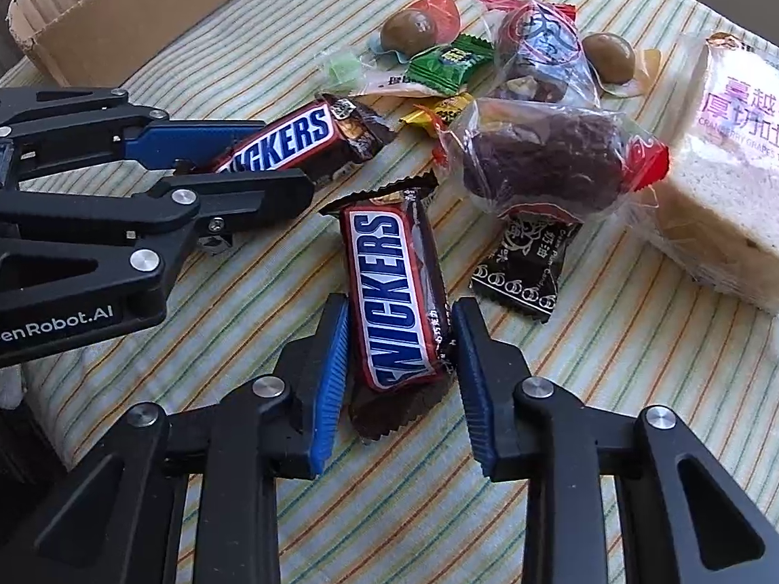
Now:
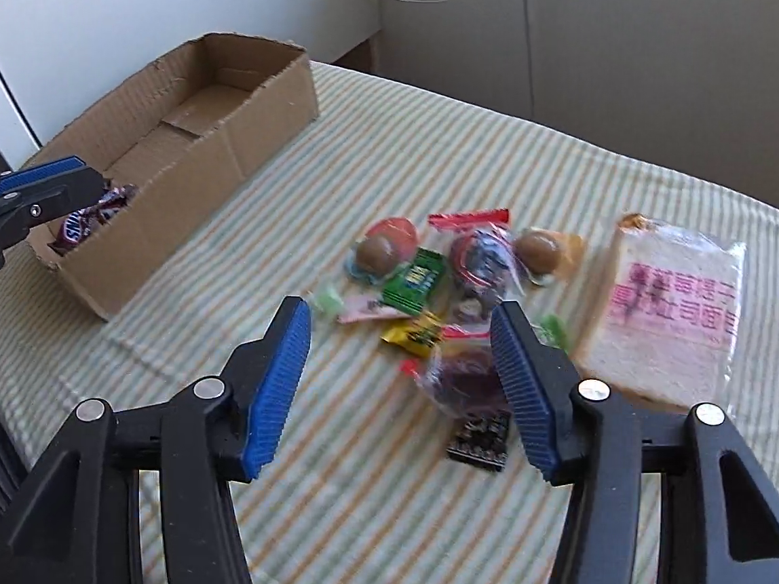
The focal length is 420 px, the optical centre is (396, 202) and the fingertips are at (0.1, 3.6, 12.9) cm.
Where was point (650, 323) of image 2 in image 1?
[755, 144]
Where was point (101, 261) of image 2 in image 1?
[85, 36]
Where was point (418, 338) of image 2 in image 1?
[449, 119]
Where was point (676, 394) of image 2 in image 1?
out of view
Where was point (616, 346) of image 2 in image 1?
[715, 167]
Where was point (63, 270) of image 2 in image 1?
[40, 46]
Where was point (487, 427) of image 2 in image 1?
[533, 248]
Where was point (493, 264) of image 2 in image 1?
[556, 41]
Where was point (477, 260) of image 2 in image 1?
[535, 30]
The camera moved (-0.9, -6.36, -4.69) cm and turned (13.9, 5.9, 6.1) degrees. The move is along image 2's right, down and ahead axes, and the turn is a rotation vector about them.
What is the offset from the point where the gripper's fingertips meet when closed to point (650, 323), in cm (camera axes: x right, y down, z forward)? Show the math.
In image 1: (755, 144)
Lens distortion: too large to triangulate
Depth ≈ 17.1 cm
Right of the camera ≈ 12.4 cm
Down from the camera ≈ 5.9 cm
From the fingertips = (right, down, depth) - fingertips = (12.4, 5.9, 17.1) - (0.1, 3.6, 12.9) = (12.3, 2.3, 4.2) cm
Would the fingertips close on that exact spot? no
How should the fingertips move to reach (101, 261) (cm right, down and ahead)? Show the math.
In image 1: (85, 36)
Lens distortion: too large to triangulate
Depth ≈ 20.4 cm
Right of the camera ≈ -17.7 cm
Down from the camera ≈ 3.5 cm
From the fingertips = (right, down, depth) - fingertips = (-17.7, 3.5, 20.4) - (0.1, 3.6, 12.9) = (-17.8, -0.1, 7.5) cm
Would the fingertips close on that exact spot? no
